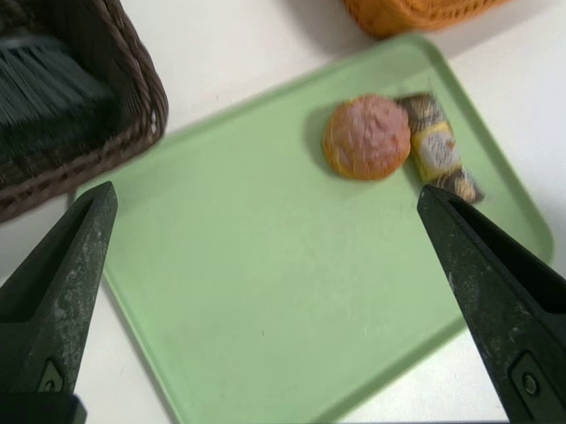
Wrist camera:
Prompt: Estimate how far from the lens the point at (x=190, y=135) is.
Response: 34.6 centimetres

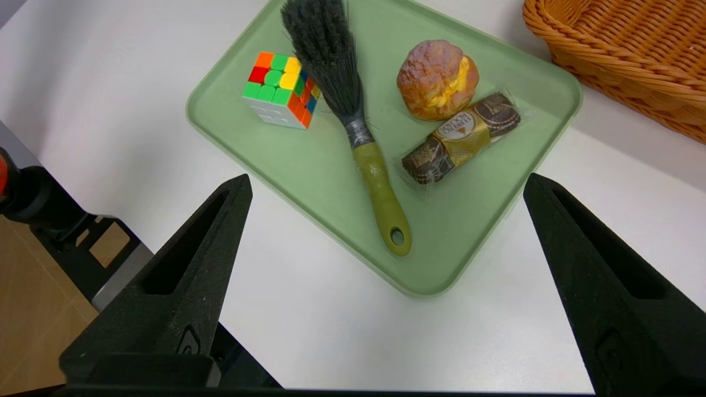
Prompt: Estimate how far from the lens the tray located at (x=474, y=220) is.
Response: 33.7 centimetres

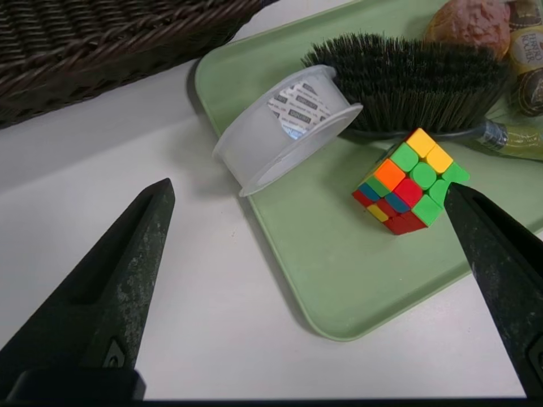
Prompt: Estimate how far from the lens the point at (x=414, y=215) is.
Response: 26.2 centimetres

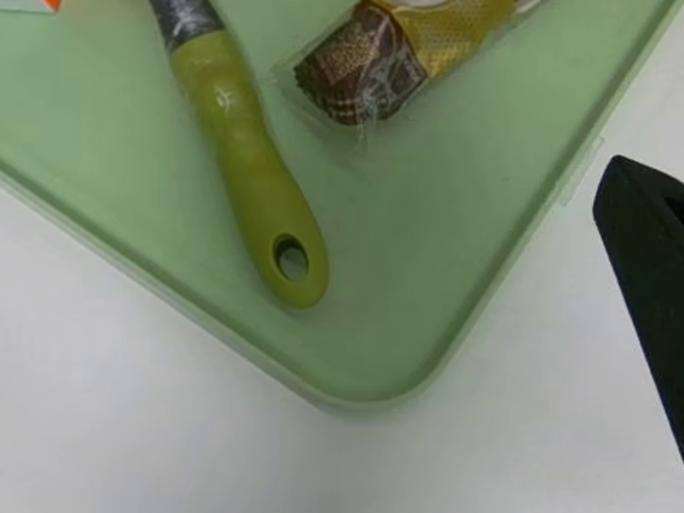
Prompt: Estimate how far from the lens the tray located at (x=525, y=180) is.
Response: 34.9 centimetres

